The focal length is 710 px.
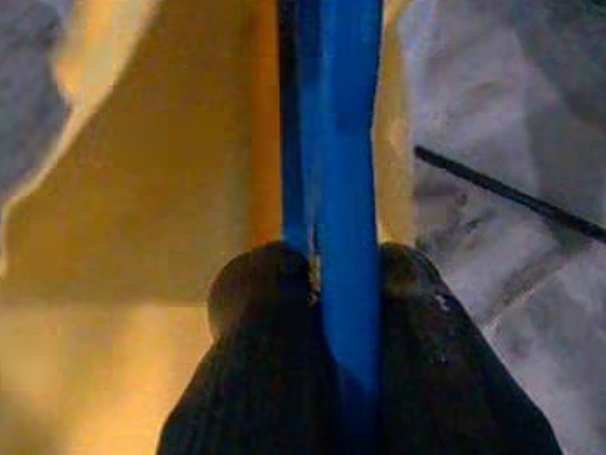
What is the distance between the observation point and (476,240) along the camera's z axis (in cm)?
105.4

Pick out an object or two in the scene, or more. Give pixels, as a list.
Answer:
- blue hanger (337, 61)

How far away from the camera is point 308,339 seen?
71mm

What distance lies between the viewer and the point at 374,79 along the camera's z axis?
7.3cm

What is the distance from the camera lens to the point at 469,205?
1.096 metres

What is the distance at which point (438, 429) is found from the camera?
0.202 feet

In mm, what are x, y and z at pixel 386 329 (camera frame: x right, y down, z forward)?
(8, 11, 73)

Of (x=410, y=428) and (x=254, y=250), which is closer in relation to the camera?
(x=410, y=428)

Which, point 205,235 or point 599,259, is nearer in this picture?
point 205,235

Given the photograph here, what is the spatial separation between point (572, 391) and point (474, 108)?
1.761ft

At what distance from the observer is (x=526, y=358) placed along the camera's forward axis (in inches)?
36.74

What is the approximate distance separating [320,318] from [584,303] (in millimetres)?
1012

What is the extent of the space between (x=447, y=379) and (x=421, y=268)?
20mm

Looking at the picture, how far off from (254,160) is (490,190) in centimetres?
104.2

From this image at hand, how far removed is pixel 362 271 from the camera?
0.072 m

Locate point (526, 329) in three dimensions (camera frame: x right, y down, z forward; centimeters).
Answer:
(30.2, 13.9, 96.2)

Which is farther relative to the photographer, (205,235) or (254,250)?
(205,235)

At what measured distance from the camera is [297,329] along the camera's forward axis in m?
0.071
